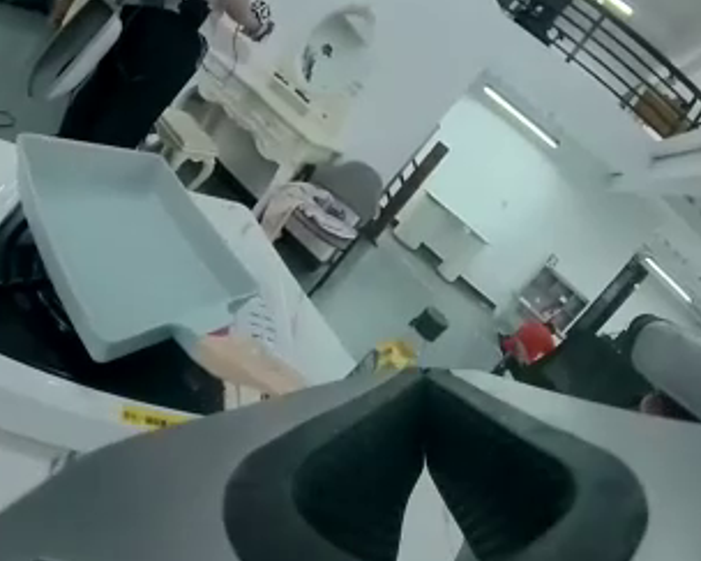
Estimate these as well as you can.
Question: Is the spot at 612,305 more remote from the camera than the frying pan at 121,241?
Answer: yes

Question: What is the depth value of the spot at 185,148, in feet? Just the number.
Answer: 5.1

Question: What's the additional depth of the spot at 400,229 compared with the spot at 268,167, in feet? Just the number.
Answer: 7.4

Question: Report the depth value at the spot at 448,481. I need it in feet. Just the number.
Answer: 0.3

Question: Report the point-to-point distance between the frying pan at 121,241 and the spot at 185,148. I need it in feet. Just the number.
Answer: 5.0

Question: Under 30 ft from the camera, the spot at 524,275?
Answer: yes

